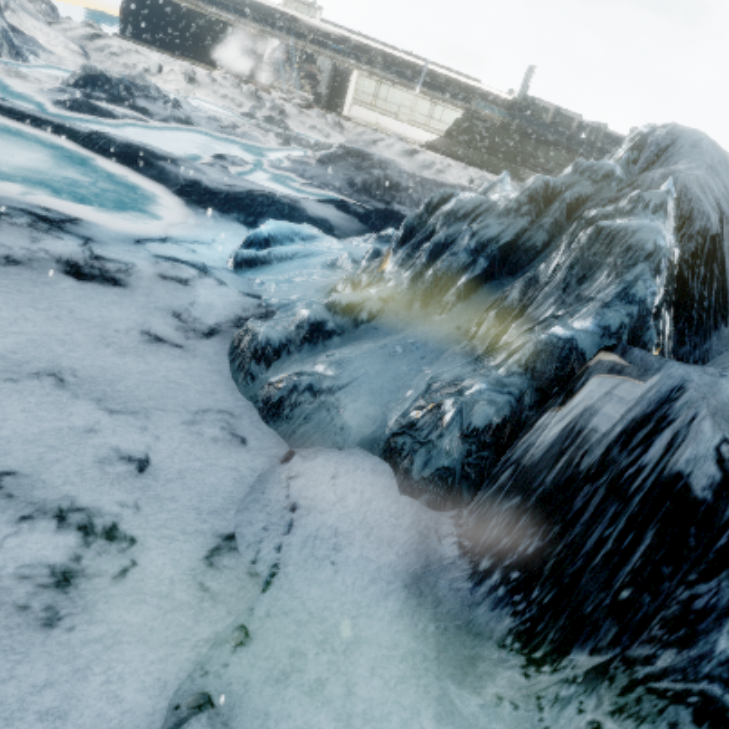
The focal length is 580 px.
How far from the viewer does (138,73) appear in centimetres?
2586

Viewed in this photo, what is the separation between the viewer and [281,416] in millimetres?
7718

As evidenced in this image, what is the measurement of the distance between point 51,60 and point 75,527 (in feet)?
95.6

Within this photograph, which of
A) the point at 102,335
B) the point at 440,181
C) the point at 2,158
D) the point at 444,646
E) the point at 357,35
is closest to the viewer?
the point at 444,646

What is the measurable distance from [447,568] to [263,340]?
434 cm

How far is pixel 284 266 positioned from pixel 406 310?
4.94 metres

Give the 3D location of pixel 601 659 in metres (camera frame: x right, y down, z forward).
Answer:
(1.66, 2.07, 3.80)

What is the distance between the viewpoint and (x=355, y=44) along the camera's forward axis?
38.6 meters

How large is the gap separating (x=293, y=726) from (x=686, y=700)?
2.61m

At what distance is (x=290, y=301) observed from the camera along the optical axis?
10.8 m

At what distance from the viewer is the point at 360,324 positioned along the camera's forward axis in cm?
833

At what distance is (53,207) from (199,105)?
19995 millimetres

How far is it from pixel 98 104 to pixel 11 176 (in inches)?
421

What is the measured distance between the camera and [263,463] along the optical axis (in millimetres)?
7034

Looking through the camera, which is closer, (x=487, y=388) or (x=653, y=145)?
(x=487, y=388)

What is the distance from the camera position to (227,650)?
4645 mm

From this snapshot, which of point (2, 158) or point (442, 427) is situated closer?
point (442, 427)

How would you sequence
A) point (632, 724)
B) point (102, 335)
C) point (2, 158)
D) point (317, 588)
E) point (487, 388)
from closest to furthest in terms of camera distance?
point (632, 724)
point (317, 588)
point (487, 388)
point (102, 335)
point (2, 158)

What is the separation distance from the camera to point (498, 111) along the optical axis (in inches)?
1484

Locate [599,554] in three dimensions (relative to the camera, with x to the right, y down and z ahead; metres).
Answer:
(1.72, 1.39, 4.01)

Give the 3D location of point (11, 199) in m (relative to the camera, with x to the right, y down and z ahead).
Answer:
(-6.92, -3.22, 12.46)

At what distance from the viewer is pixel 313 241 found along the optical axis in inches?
546
